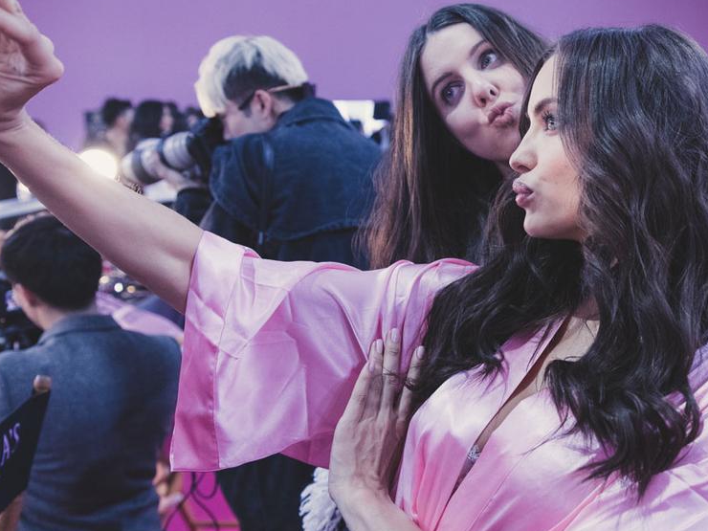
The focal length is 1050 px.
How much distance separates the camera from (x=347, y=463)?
1.10 meters

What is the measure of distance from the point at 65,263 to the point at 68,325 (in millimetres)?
133

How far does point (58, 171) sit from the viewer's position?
103 cm

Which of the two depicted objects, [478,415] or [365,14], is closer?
[478,415]

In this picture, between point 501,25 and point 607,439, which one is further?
point 501,25

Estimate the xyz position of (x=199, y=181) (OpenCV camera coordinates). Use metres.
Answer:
(-0.35, -0.19, 2.43)

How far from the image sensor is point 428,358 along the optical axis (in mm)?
1144

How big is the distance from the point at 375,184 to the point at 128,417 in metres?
0.78

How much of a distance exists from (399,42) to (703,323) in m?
9.29

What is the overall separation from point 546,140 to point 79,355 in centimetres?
136

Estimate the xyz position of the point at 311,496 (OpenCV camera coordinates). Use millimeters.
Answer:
(-58, 317, 1454)

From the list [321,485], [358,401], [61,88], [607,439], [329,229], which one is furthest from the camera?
[61,88]

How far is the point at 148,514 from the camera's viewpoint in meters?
2.20

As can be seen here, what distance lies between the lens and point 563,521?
94 centimetres

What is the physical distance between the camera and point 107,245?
105 centimetres

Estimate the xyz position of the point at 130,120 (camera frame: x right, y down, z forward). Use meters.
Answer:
(-1.40, -0.91, 6.73)

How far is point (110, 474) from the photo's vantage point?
212cm

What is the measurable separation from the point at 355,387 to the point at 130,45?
30.7 feet

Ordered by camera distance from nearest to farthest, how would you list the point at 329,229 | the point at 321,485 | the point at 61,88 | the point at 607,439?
the point at 607,439
the point at 321,485
the point at 329,229
the point at 61,88

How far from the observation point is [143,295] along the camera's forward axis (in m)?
3.49

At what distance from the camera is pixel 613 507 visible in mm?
913

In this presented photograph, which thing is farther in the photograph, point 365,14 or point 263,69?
point 365,14

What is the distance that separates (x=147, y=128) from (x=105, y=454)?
14.4ft
